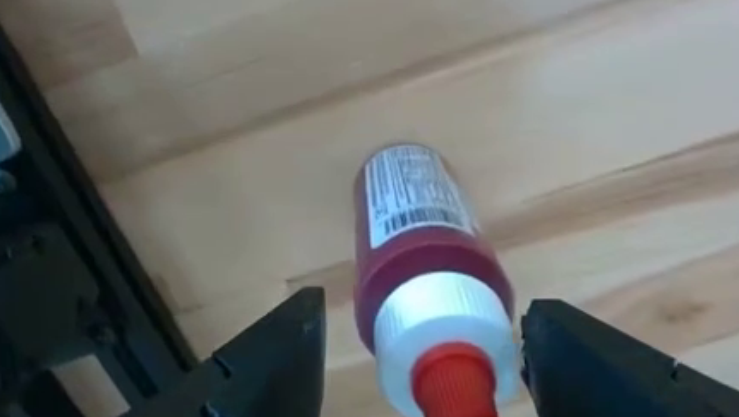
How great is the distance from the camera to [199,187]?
19.0 cm

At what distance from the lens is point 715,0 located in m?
0.168

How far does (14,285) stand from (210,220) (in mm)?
63

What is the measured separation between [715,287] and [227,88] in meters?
0.193

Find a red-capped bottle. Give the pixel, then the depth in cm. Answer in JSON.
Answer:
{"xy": [424, 290], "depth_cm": 9.8}

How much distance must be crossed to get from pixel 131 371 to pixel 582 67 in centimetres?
18.4

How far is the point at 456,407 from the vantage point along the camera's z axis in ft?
0.270

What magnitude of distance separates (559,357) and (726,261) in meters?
0.155

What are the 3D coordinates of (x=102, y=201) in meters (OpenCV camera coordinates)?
(-0.091, -0.002, 0.190)

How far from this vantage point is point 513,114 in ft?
0.594

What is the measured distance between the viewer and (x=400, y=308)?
0.098 metres

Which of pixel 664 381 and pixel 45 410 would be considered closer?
pixel 664 381

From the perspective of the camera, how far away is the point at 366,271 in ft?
0.360

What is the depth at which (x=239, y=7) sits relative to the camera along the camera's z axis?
16.8 centimetres

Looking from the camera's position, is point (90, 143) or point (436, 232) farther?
point (90, 143)

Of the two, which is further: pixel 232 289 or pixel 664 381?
pixel 232 289

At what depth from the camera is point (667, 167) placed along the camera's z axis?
0.619 ft

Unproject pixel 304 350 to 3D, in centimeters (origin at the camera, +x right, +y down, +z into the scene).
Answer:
(-0.9, 2.1, 8.0)
